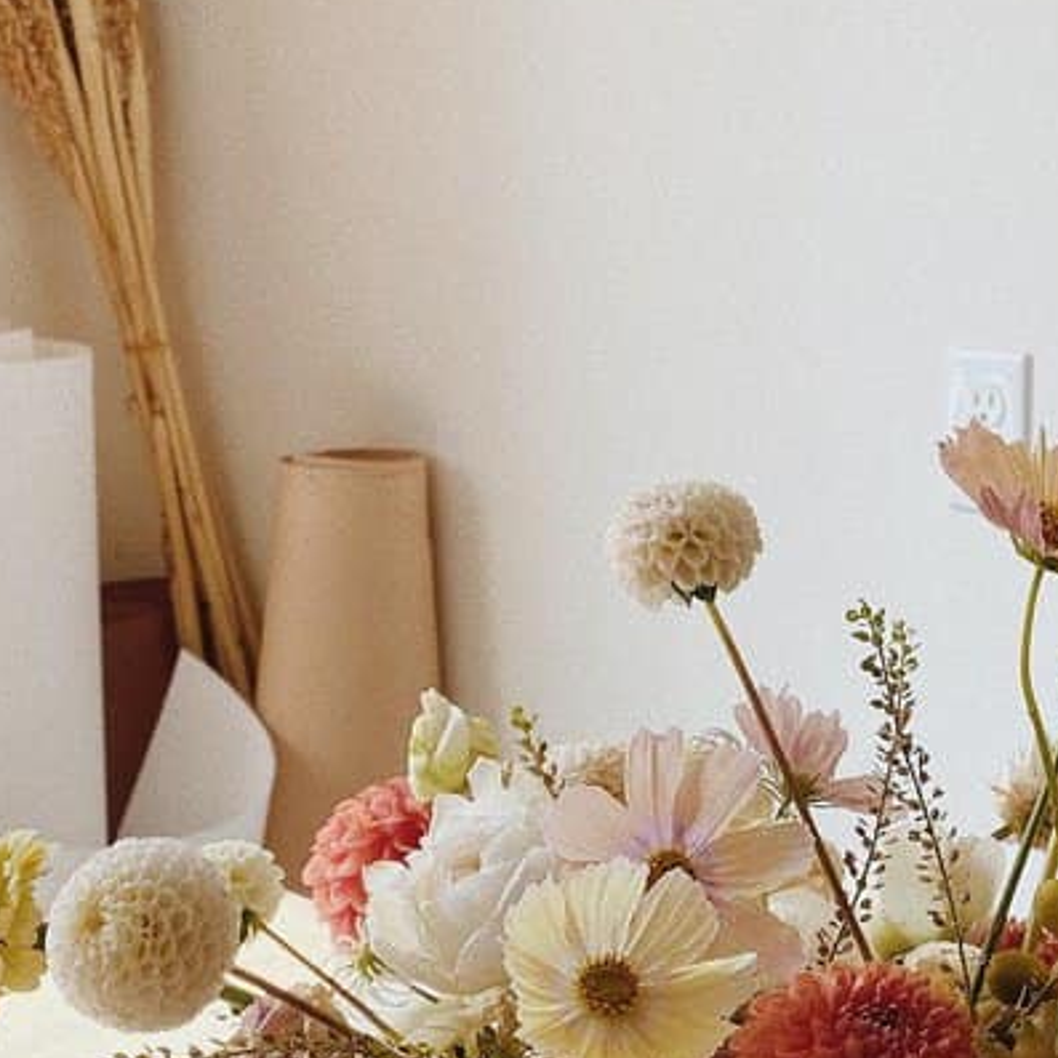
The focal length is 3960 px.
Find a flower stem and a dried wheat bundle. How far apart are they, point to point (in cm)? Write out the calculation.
Flower stem: pixel (790, 779), depth ≈ 118.9 cm
Dried wheat bundle: pixel (75, 91), depth ≈ 303.2 cm
Gap in the image plane ≈ 75.5 cm
Depth gap = 303.2 − 118.9 = 184.3 cm
Distance = √(gap in the image plane² + depth gap²) = √(75.5² + 184.3²) = 199.2 cm
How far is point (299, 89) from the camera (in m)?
3.021
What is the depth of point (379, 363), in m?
3.008
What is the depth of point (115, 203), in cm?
306.6
